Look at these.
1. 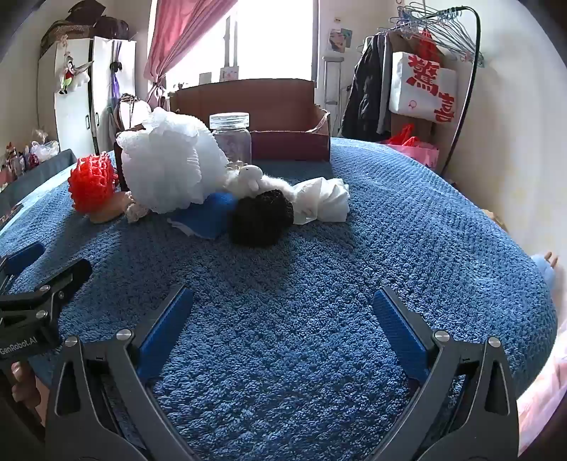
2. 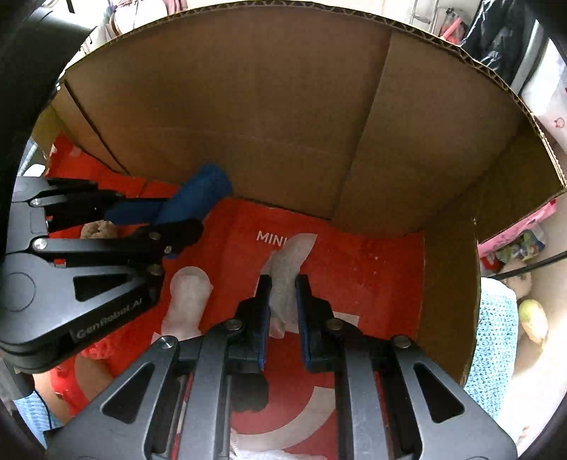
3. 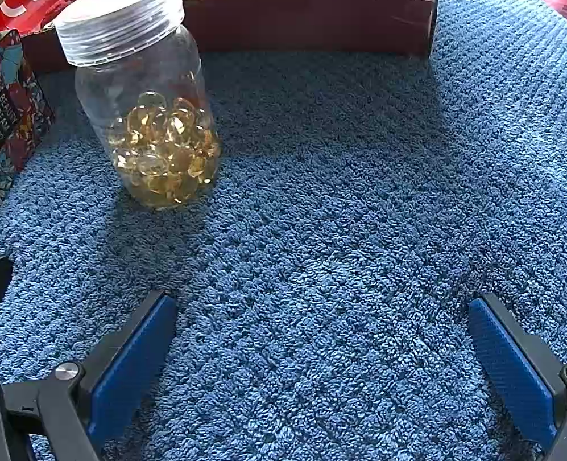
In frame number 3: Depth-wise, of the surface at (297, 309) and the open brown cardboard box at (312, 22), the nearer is the surface at (297, 309).
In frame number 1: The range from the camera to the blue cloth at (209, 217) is 15.8 centimeters.
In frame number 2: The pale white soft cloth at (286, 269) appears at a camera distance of 13.5 centimeters.
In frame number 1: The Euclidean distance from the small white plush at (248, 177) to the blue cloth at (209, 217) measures 4.4 centimeters.
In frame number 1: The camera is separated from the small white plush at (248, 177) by 14.0 centimeters.
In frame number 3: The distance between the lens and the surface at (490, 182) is 12.1 centimeters.
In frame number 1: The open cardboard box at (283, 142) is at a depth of 28.5 centimeters.
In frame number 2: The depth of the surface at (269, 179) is 13.3 centimeters.
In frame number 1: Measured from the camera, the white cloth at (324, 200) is 16.2 centimeters away.
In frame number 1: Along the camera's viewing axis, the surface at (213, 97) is 46.4 centimeters out.
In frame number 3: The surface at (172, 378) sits 9.5 centimeters from the camera.
